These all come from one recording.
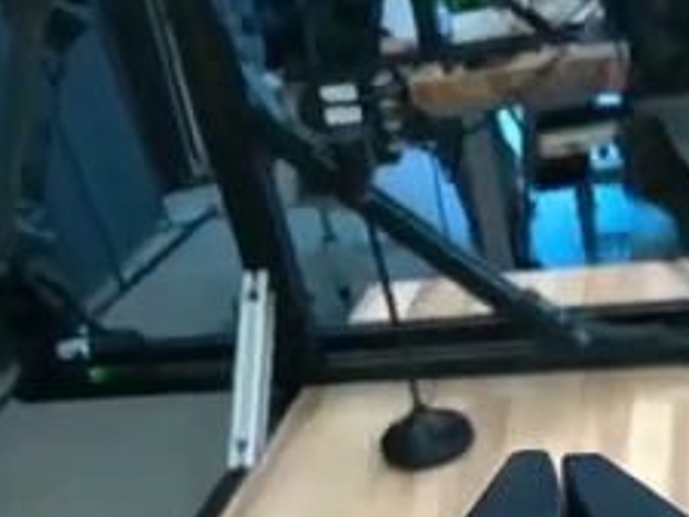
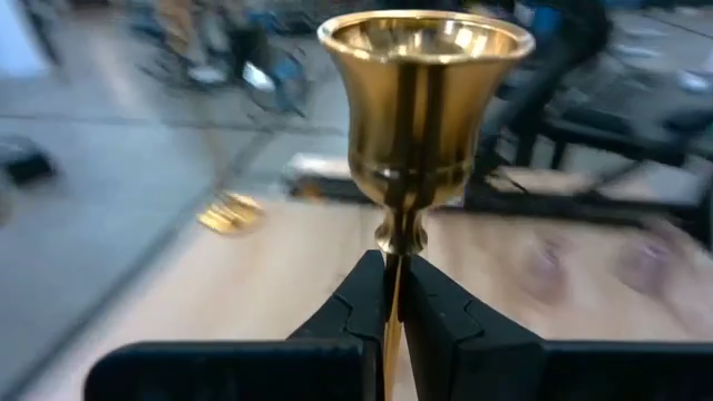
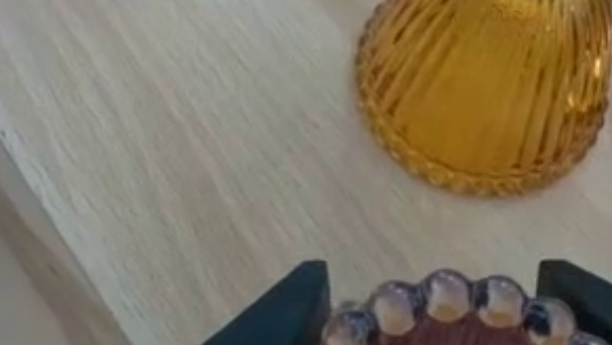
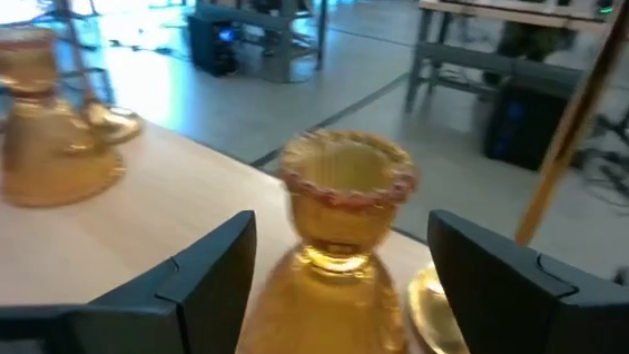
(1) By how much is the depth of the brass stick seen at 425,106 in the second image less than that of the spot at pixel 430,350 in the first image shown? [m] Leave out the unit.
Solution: 0.75
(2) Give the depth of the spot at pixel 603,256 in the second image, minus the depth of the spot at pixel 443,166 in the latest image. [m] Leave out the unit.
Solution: -1.62
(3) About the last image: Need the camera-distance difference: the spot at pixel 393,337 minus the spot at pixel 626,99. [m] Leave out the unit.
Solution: -2.63
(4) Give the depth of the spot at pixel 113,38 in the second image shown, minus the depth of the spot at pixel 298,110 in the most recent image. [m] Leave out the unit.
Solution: 2.08
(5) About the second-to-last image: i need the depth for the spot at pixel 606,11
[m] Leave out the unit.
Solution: 0.14
